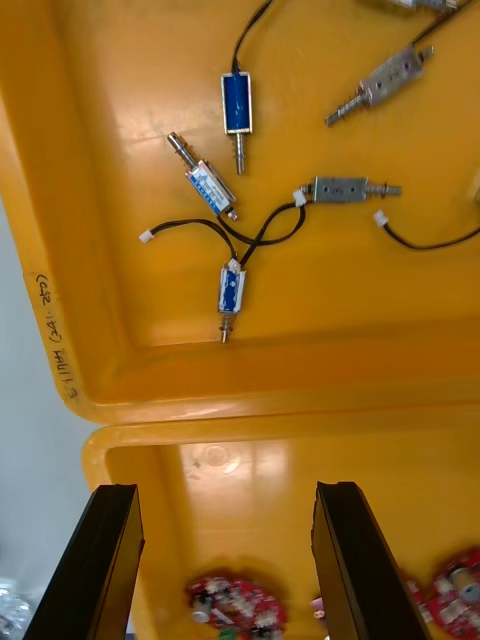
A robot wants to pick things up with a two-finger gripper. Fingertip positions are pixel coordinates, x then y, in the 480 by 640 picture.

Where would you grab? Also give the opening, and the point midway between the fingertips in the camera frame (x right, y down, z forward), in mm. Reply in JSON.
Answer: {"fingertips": [[332, 154], [350, 221]], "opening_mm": 40, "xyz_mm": [66, -72, 232]}

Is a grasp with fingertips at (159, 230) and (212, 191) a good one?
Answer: No

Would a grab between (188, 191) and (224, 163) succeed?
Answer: Yes

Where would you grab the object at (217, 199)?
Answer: [[181, 194], [230, 158]]

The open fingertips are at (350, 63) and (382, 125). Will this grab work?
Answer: Yes

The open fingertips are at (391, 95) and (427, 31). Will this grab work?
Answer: No

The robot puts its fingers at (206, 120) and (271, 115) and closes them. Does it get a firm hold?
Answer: Yes

